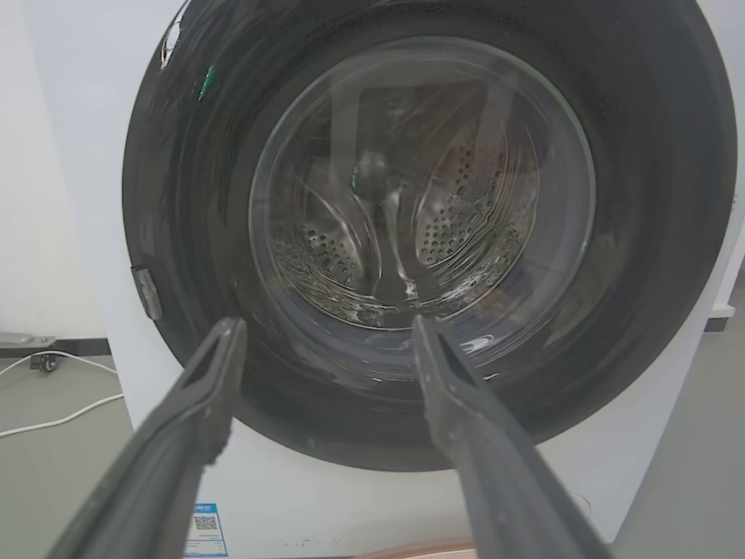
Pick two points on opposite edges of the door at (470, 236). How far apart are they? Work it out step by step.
Physical span: about 49.7 cm
Edge pixels: (125, 236), (723, 236)
Apparent span = 723 - 125 = 598 px
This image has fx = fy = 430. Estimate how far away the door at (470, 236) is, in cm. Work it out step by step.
Distance = focal length * physical span / apparent span = 430 * 49.7 / 598 = 35.7 cm
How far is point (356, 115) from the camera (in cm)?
36.9
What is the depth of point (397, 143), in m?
0.39
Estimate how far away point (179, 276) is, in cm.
36.9
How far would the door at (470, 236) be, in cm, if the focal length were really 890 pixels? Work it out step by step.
Distance = focal length * physical span / apparent span = 890 * 49.7 / 598 = 74.0 cm
